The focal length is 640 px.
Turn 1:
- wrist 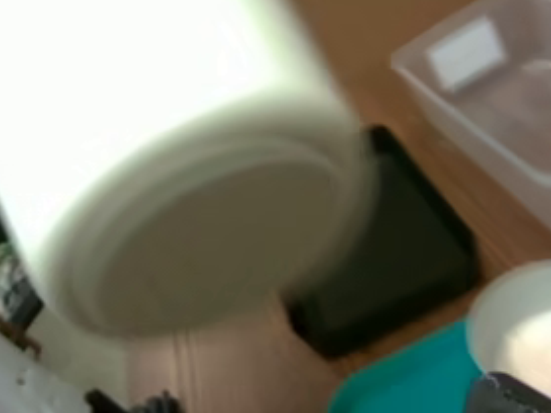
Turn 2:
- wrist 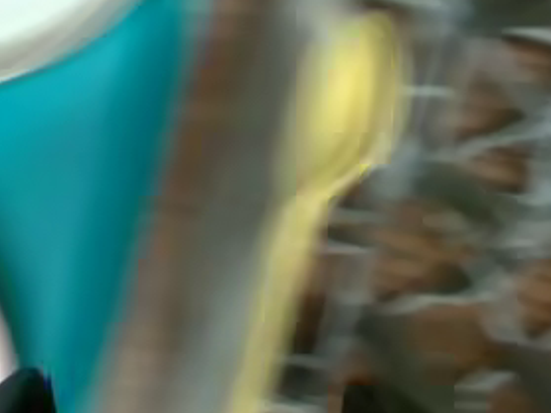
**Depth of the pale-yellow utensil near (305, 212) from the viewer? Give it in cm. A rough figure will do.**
19 cm

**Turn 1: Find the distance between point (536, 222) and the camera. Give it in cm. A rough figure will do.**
63 cm

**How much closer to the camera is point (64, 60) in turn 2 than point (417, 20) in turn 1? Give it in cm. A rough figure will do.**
77 cm

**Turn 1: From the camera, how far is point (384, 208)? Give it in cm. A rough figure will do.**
74 cm

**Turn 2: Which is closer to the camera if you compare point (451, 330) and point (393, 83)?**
point (393, 83)

